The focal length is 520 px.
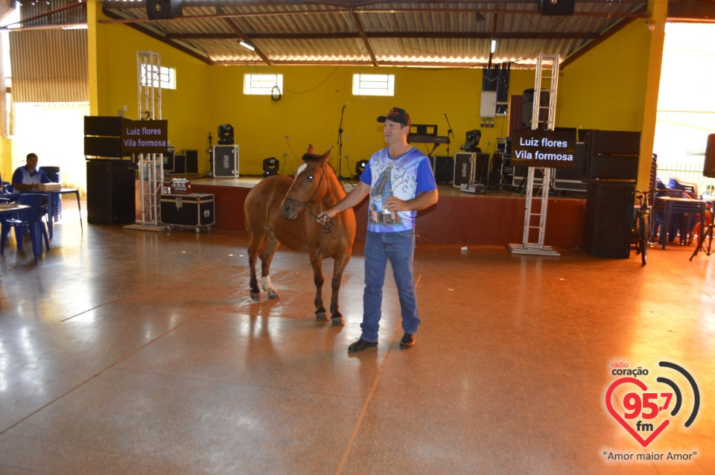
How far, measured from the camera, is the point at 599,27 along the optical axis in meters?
12.9

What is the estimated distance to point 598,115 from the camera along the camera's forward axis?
12984 mm

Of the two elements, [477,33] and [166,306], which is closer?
[166,306]

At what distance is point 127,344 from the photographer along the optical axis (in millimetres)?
3949

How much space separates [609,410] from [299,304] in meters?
3.01

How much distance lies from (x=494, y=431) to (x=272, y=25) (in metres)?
14.2

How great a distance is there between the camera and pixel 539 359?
12.8 feet

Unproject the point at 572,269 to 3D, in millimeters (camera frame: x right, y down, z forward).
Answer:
(3066, 462, 7410)

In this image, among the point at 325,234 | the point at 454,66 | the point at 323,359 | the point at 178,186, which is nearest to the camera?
the point at 323,359

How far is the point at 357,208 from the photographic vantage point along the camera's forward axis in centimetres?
888

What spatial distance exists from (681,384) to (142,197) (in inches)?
364

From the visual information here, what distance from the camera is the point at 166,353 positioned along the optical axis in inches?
149

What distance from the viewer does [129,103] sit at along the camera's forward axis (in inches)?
540

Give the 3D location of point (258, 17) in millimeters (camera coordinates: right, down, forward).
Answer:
(-2686, -5990, 14133)

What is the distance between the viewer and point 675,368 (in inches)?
147

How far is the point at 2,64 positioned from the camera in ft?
50.5

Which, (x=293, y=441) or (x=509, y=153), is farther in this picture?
(x=509, y=153)

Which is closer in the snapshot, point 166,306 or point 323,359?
point 323,359

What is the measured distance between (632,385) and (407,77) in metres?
14.7

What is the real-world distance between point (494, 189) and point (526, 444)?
10.3 m

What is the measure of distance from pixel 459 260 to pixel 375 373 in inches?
185

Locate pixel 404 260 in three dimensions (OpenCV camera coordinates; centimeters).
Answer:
(34, 17, 370)

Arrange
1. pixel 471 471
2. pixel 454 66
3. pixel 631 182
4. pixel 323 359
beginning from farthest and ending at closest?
pixel 454 66 → pixel 631 182 → pixel 323 359 → pixel 471 471
